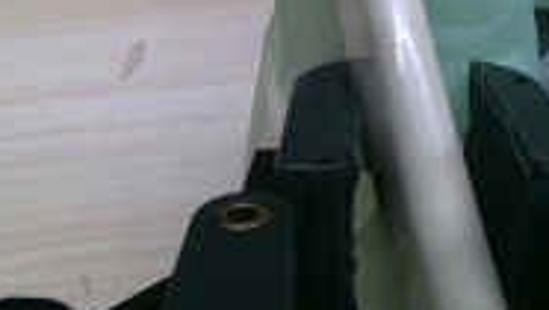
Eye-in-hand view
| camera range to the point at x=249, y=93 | 24.1 cm |
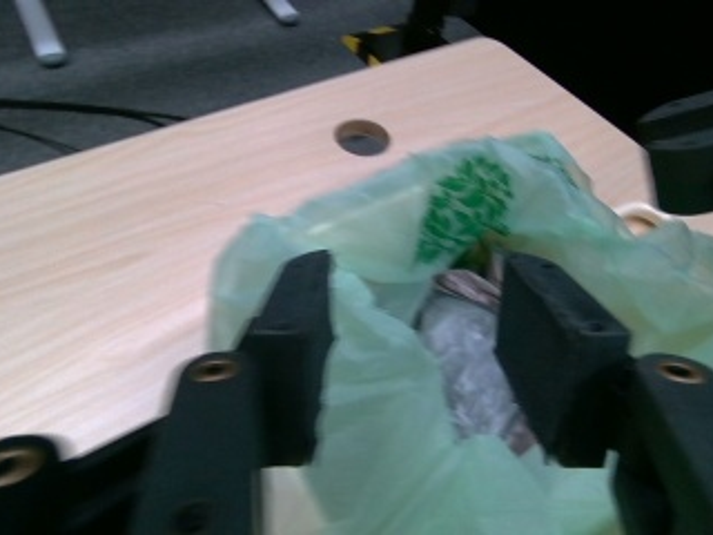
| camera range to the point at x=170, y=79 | 142.9 cm |
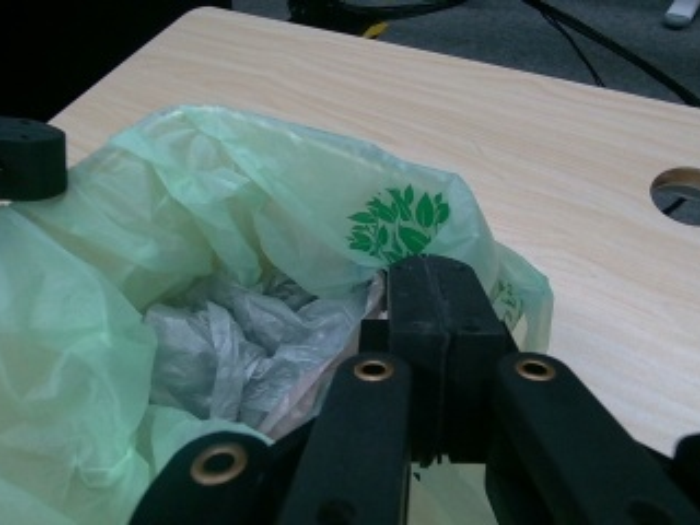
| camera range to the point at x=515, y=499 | 7.0 cm |
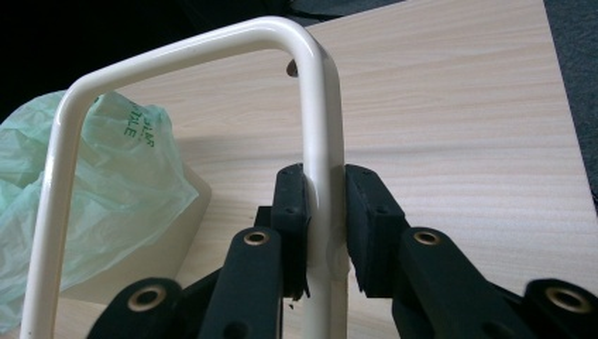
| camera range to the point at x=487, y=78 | 26.8 cm |
